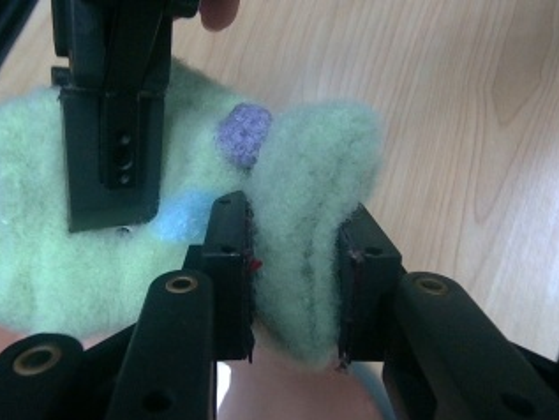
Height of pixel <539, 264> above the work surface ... 0.0 inches
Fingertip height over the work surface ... 4.6 inches
